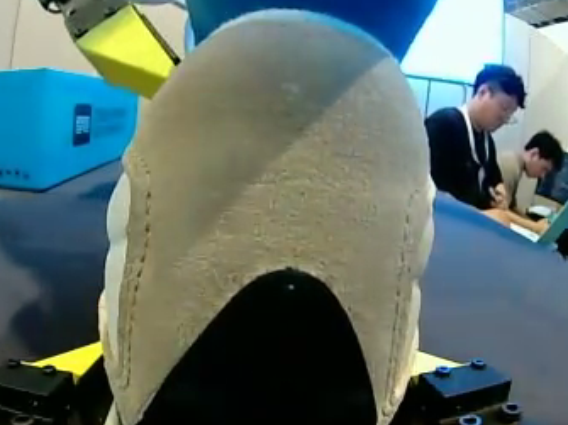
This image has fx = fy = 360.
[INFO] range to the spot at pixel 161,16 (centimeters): 223.4
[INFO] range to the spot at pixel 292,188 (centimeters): 6.3
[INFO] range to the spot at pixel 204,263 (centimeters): 6.3
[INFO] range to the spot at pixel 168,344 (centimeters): 6.3
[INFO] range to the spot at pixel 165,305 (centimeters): 6.3
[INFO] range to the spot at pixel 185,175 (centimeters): 6.3
